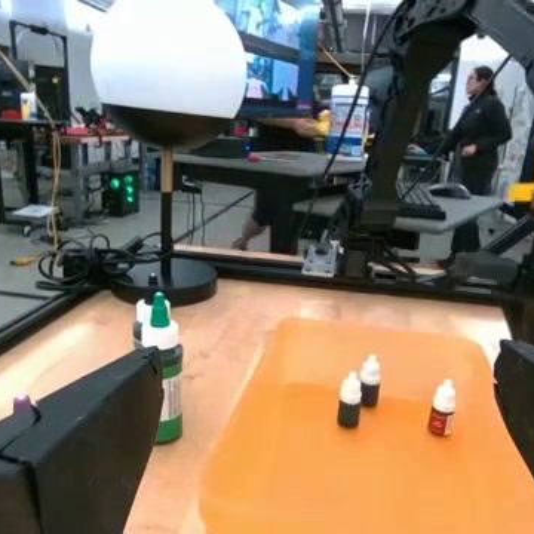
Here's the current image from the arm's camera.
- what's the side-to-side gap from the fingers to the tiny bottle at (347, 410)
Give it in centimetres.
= right: 4.5
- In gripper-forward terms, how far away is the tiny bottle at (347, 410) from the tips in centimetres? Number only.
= 24.4
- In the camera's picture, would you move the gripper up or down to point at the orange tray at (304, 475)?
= down
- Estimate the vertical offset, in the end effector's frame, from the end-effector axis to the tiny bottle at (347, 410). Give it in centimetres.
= down: 19.2
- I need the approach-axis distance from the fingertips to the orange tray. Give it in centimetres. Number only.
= 18.5
